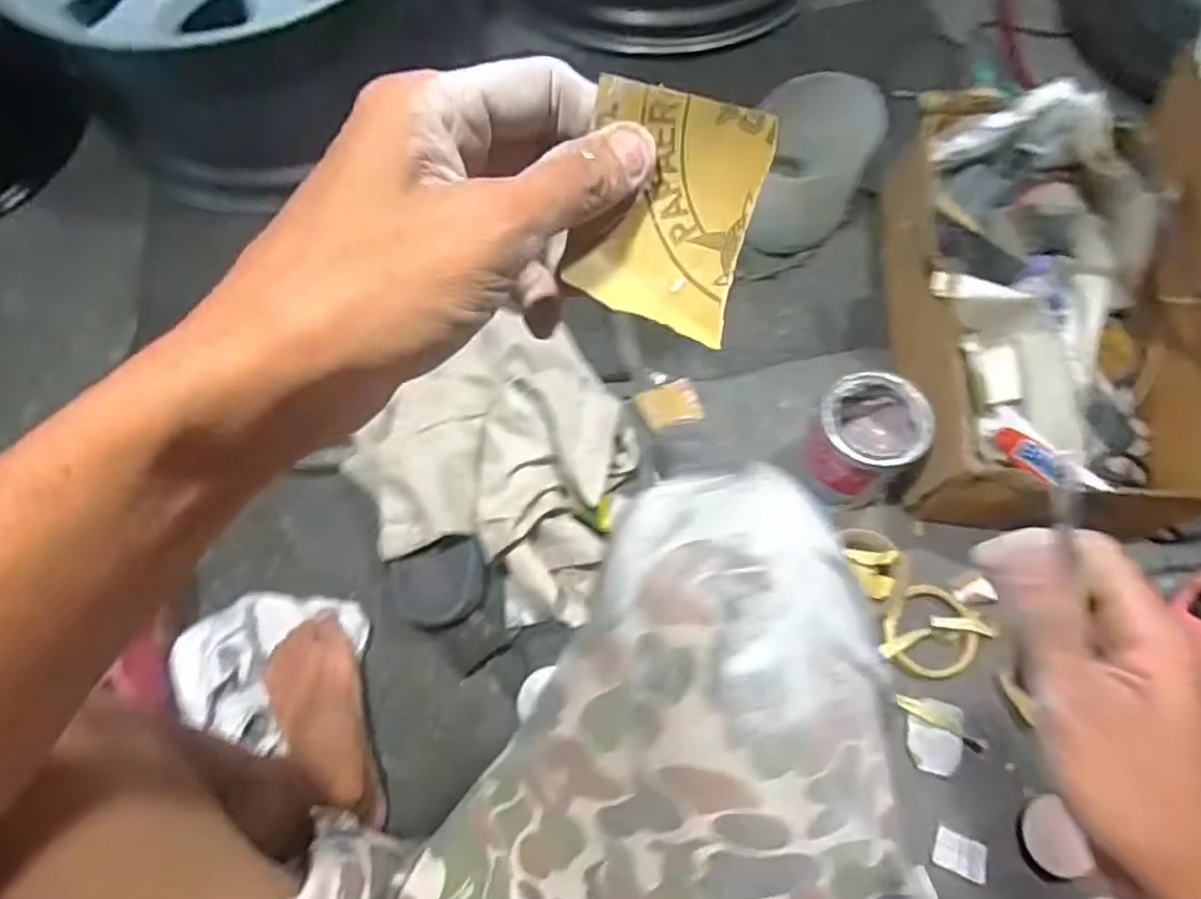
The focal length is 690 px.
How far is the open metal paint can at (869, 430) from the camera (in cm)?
74.3
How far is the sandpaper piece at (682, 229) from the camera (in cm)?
21.5
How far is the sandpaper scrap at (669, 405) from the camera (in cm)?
82.6
